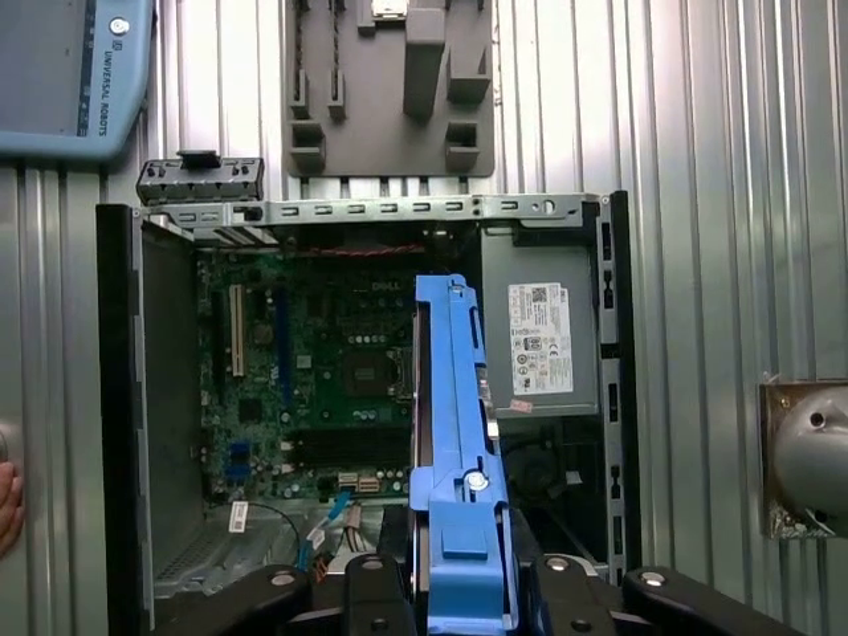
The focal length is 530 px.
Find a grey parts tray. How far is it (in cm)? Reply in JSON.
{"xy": [390, 76], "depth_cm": 52.5}
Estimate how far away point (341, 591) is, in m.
0.11
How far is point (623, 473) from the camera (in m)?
0.36
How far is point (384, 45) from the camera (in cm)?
52.4
